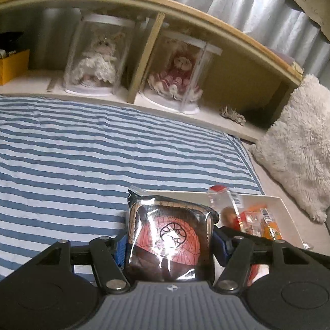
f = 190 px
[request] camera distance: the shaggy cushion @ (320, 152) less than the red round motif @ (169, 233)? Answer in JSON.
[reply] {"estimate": false}
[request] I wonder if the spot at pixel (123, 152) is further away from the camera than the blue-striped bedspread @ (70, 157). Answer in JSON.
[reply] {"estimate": true}
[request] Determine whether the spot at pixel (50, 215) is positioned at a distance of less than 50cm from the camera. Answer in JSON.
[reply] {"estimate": true}
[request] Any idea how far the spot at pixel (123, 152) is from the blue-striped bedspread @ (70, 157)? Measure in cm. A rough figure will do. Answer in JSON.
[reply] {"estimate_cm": 10}
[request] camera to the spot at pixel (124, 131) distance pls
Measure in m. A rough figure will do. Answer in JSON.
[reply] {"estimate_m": 0.39}
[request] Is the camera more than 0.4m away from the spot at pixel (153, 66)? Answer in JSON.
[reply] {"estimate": true}
